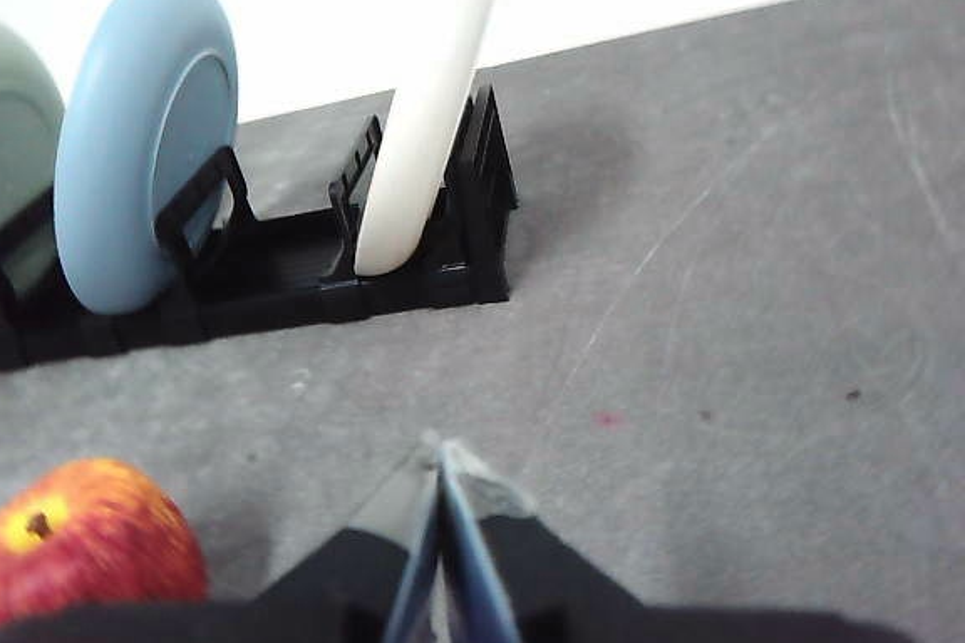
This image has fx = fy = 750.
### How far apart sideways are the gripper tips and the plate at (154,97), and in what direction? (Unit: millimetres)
136 left

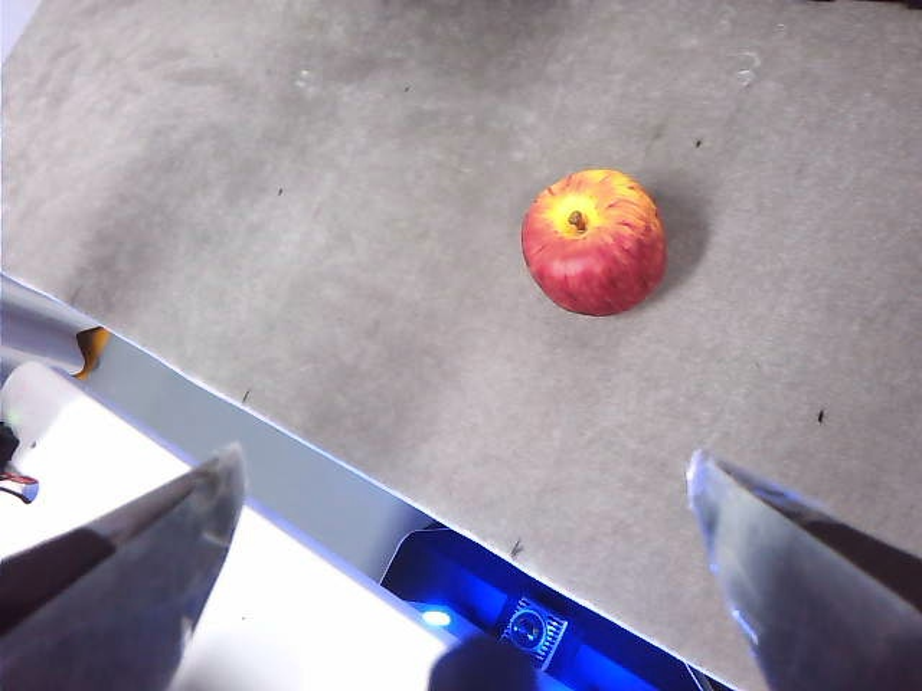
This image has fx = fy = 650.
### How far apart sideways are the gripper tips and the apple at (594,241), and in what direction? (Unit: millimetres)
59 right

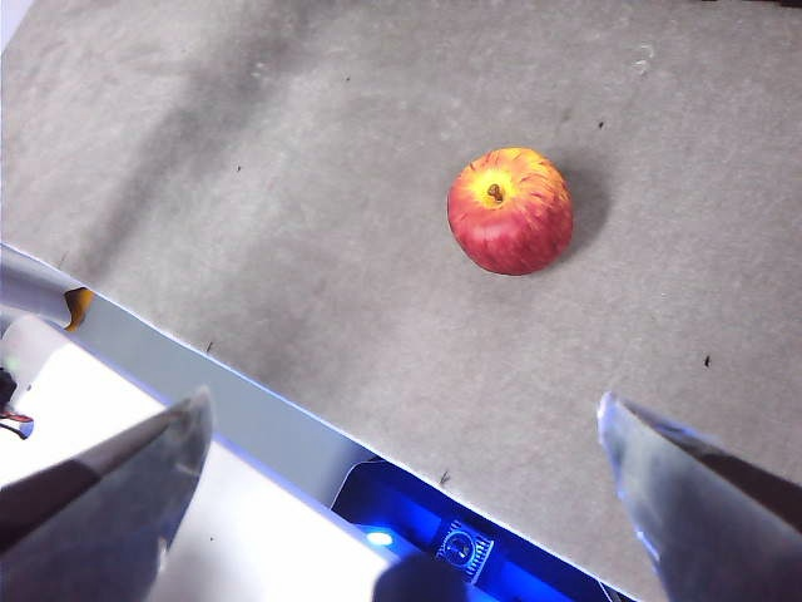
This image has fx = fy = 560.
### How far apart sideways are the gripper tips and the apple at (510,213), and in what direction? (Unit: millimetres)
55 right

